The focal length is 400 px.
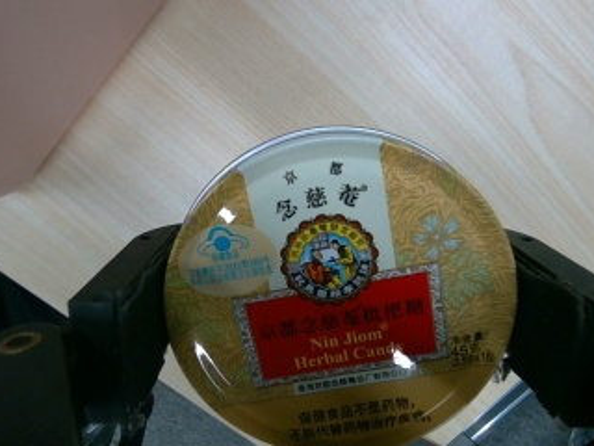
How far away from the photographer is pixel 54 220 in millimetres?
206

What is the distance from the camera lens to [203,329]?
72 mm

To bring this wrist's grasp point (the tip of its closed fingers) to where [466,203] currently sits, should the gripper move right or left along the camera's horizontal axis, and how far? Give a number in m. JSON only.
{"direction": "right", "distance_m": 0.021}

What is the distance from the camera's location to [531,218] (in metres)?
0.214

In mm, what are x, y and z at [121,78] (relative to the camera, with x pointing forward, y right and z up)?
(191, -84, 69)

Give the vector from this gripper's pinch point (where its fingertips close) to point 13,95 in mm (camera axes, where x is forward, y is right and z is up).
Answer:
(18, -100, 48)

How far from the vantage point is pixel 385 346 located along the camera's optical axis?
0.073m

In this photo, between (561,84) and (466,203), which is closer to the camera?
(466,203)

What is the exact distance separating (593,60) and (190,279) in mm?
224

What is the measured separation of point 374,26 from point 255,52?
0.188ft

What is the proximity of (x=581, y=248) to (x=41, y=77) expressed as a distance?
0.263 metres

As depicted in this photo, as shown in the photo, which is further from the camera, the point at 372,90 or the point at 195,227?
the point at 372,90

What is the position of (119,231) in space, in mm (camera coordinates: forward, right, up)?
(209, -93, -4)

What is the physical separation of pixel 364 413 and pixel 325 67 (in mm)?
161

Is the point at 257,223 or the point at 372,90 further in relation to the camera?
the point at 372,90

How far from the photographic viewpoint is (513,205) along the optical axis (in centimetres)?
21.2

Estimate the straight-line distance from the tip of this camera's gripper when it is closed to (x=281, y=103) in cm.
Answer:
10.7

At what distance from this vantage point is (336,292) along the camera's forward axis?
0.070 m

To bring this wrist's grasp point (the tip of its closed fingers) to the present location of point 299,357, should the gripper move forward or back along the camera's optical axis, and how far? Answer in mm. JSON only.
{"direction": "back", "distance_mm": 40}

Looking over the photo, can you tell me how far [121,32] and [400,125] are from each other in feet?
0.435

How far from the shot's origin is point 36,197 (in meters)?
0.203

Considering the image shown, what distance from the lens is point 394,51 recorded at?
19.3 centimetres

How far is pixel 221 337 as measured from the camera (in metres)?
0.072

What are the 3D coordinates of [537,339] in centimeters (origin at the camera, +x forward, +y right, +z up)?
(7.1, 4.2, -2.1)
